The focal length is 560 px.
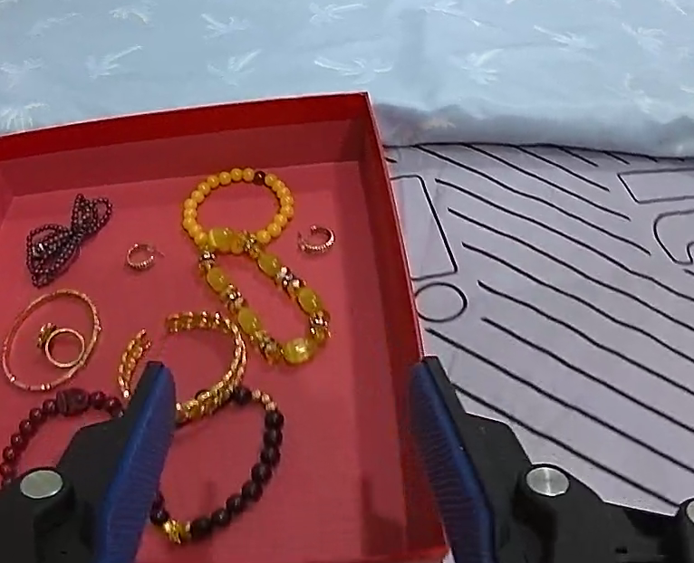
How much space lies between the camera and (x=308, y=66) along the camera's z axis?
347mm

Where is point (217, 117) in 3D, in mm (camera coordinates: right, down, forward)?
(-71, -91, 296)

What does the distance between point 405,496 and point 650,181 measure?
0.250 meters

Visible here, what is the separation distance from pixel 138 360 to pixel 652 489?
23.6 centimetres

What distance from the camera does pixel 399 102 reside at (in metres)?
0.316

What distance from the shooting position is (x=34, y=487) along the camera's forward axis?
0.230 feet

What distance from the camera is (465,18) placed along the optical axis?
0.388 m

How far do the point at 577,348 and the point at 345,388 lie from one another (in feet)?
0.357

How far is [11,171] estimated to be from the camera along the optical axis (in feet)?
1.003

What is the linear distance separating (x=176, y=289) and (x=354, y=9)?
0.867 ft

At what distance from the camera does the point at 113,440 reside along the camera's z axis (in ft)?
0.288

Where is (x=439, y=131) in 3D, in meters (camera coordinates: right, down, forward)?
(0.056, -0.088, 0.321)

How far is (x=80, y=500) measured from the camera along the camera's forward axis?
0.074 m

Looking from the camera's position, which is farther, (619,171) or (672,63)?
(672,63)

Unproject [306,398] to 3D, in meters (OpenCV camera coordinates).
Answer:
(-0.017, 0.050, 0.235)

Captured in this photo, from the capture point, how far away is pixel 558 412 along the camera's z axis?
0.226 meters

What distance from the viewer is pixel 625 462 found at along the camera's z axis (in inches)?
8.22

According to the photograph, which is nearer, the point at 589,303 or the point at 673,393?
the point at 673,393

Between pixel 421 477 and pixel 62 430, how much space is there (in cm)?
15.6

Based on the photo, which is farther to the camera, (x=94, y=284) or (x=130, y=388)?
(x=94, y=284)

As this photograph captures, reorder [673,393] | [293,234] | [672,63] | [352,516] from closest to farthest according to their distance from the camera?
[352,516] → [673,393] → [293,234] → [672,63]

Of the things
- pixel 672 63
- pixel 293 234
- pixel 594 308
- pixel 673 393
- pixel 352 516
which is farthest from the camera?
pixel 672 63

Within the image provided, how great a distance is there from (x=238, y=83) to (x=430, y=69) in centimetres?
12.4
